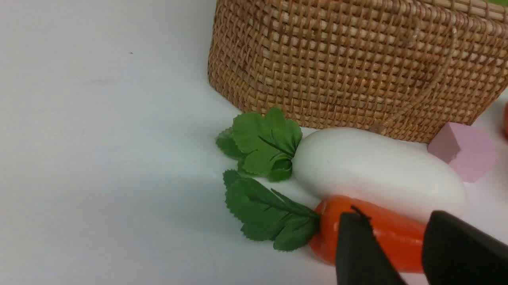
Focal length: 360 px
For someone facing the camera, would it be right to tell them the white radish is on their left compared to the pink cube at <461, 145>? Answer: no
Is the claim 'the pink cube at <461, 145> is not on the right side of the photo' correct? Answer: no
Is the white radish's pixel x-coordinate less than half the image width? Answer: no
